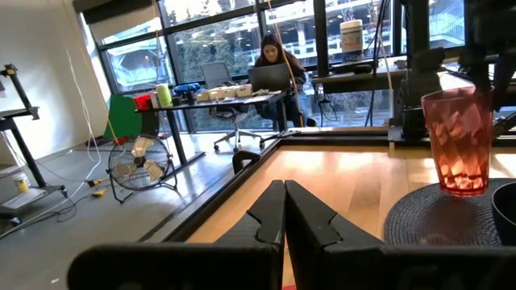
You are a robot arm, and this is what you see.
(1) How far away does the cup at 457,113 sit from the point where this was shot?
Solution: ~38.0 cm
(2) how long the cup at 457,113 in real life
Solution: ~17.2 cm
